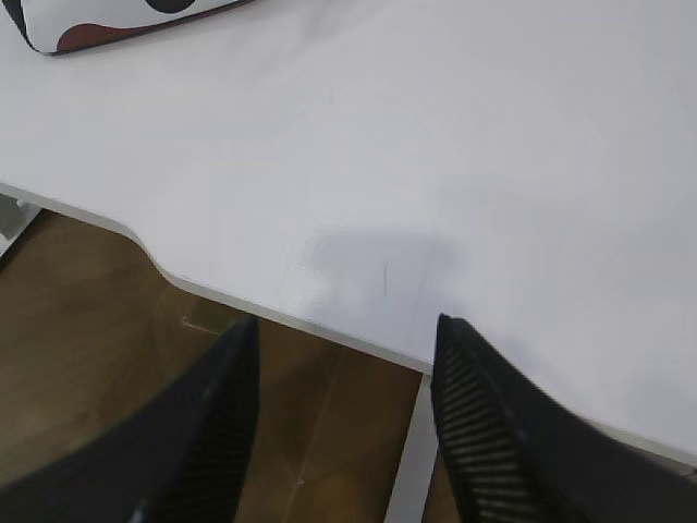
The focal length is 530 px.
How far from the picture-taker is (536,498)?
64mm

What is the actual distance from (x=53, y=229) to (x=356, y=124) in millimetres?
1154

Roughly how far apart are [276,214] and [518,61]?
290 millimetres

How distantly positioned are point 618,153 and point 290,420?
857 mm

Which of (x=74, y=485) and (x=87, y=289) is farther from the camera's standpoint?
(x=87, y=289)

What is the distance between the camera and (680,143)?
1.523 ft

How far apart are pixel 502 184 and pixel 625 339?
0.460 ft

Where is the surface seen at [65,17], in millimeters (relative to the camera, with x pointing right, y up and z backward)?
(-228, 179, -432)

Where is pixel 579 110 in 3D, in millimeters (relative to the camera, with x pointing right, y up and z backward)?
(203, 116, -477)

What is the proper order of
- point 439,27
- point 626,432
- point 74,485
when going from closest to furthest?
point 74,485
point 626,432
point 439,27

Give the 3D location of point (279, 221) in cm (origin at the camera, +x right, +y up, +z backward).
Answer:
(-5.0, 1.4, -37.6)

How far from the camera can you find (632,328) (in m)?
0.354

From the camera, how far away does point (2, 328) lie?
1.168 metres

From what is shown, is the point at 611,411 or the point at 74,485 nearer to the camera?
the point at 74,485

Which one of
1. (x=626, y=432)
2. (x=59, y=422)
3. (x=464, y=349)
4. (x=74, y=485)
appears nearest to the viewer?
(x=74, y=485)

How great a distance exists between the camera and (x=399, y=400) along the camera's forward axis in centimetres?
114.9

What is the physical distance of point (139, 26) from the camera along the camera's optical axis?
0.464 m

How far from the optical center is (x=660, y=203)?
1.385 ft

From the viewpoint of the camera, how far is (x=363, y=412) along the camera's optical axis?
1126mm

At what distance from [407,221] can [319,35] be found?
22.1 centimetres

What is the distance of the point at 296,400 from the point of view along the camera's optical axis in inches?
44.28

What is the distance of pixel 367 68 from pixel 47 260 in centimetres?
109.9

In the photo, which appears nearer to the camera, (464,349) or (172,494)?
(172,494)
